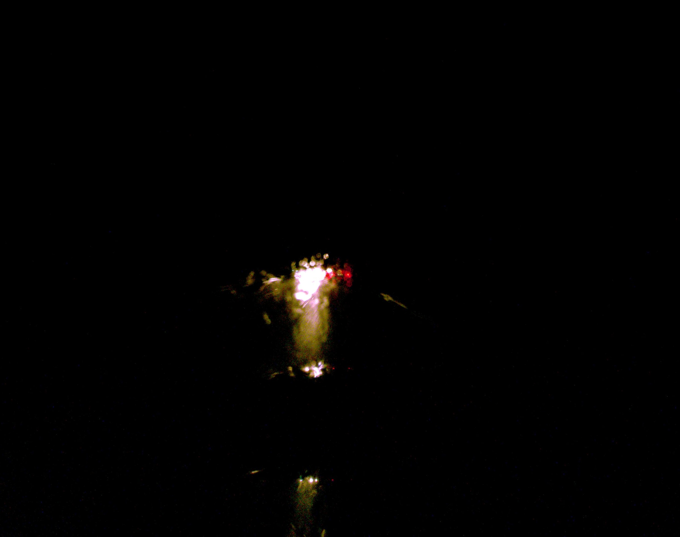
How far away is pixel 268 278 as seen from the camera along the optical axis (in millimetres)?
40267

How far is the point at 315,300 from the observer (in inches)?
478

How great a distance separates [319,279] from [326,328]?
26.1 m

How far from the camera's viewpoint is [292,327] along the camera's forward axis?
21.6 ft

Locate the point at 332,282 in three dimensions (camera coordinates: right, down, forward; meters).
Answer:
(-1.12, 1.43, 23.37)

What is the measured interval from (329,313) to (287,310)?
5.93ft

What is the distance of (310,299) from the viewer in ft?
40.8

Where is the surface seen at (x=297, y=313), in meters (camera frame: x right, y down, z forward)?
(-1.60, 1.56, 8.69)

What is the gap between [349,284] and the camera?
23.2 meters

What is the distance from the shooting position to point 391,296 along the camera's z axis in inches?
479

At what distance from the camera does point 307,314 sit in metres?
8.33

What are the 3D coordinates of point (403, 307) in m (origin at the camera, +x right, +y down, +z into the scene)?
(2.13, 1.45, 9.15)

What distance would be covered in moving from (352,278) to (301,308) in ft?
45.5

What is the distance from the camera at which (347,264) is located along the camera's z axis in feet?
76.6

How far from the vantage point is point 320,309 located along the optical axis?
9187mm

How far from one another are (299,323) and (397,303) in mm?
4437
